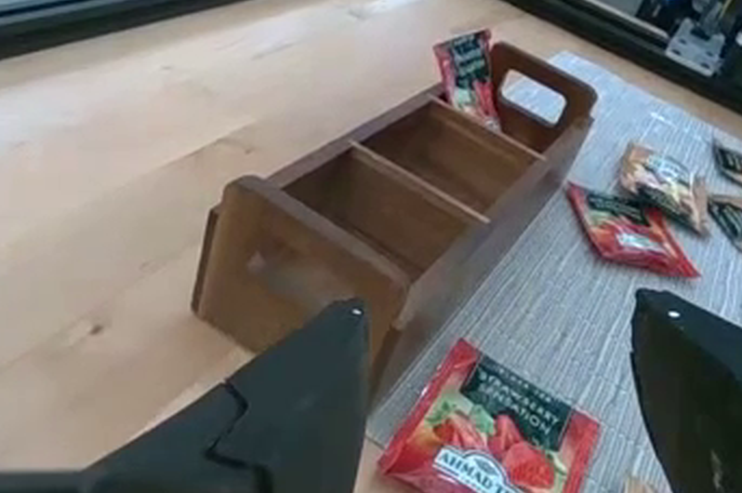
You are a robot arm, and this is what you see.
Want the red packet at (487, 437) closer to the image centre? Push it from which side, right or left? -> right
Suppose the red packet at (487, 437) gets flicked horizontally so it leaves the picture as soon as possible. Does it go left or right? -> right
